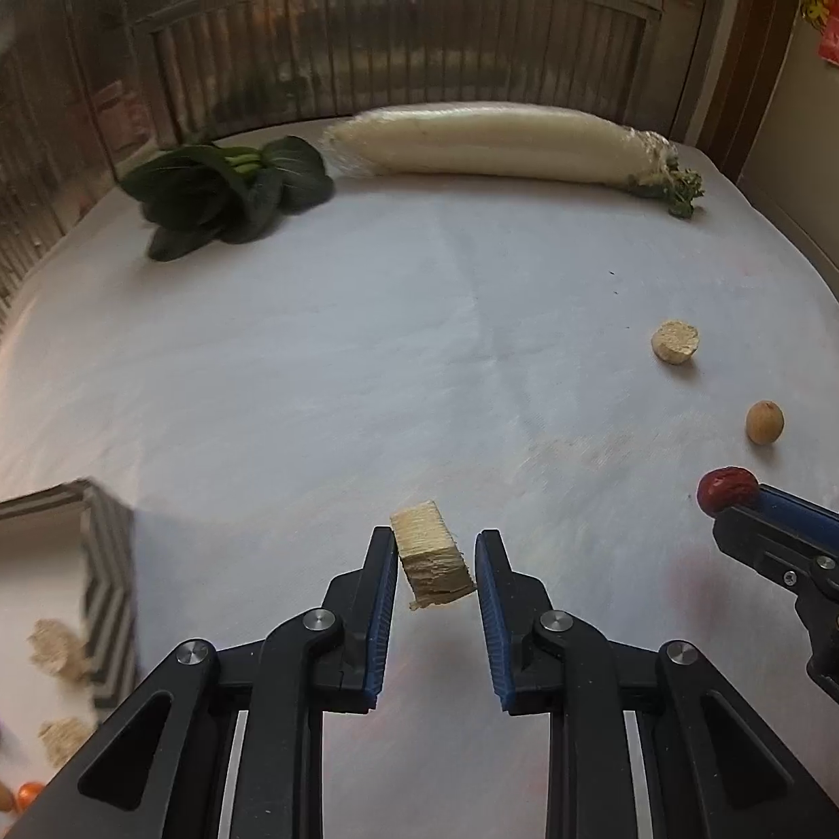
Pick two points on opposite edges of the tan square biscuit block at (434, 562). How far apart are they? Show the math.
True size: about 3.1 cm
Opposite edges: (419, 503), (445, 603)
Size in pixels = sqrt((445 - 419)^2 + (603 - 503)^2) = 103 px
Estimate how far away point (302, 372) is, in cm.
20.4
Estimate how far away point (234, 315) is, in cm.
22.4
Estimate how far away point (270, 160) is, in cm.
26.3
